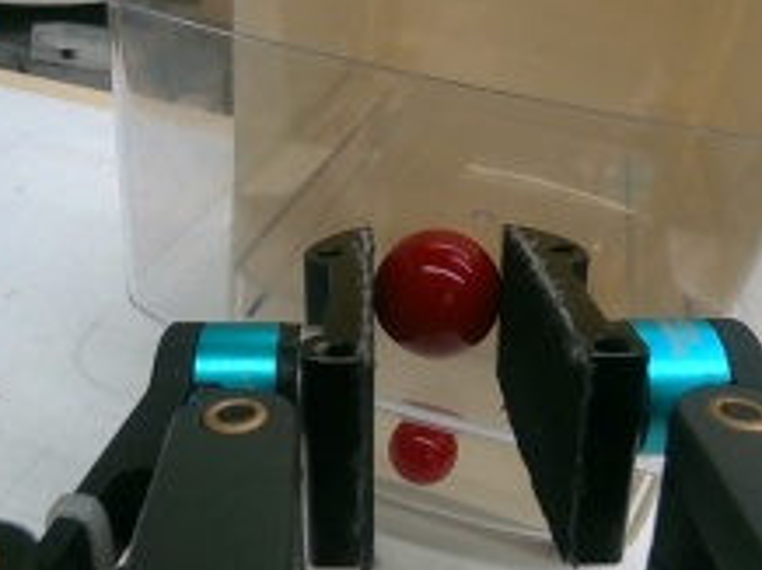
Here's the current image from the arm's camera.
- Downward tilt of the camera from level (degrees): 33 degrees
